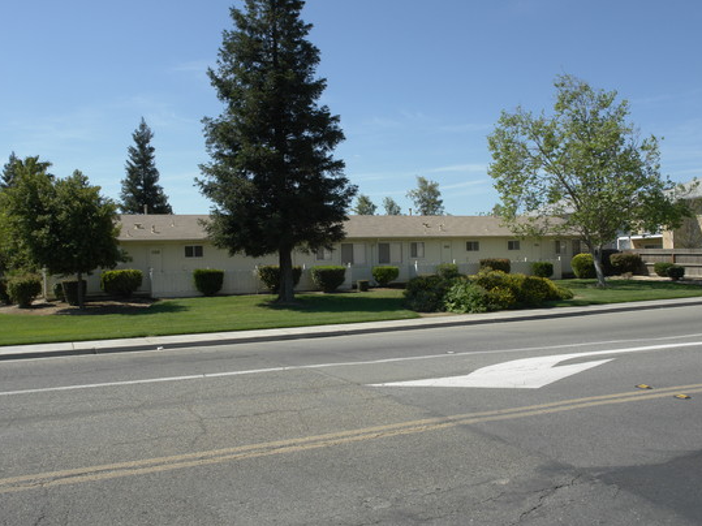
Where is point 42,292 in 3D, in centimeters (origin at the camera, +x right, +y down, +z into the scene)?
(-1436, 136, 2765)

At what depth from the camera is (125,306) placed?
75.1 feet

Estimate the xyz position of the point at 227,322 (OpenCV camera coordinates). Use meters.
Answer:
(-3.48, 1.66, 16.72)

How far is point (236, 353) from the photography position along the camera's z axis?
11.8 m

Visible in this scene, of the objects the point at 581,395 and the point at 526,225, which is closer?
the point at 581,395

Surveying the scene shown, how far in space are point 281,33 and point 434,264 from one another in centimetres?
1539

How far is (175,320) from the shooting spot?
1750cm

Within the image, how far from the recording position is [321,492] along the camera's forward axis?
176 inches

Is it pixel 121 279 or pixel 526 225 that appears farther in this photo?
pixel 526 225

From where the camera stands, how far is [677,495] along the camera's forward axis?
4327mm

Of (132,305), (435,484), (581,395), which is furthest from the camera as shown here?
(132,305)

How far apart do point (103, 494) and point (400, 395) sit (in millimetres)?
3894

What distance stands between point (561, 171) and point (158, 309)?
2016 cm

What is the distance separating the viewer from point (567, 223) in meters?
30.1

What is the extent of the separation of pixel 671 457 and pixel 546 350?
5995 mm

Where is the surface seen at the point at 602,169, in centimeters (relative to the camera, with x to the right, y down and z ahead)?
(1195, -443, 2837)

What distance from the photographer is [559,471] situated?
189 inches

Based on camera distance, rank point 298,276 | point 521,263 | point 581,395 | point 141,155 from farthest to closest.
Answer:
1. point 141,155
2. point 521,263
3. point 298,276
4. point 581,395

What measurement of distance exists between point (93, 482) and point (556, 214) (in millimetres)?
29627

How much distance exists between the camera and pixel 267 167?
21.5 m

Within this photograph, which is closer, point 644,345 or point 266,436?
point 266,436

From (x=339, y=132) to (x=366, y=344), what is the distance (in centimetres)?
1188

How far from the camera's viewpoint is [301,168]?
71.2ft
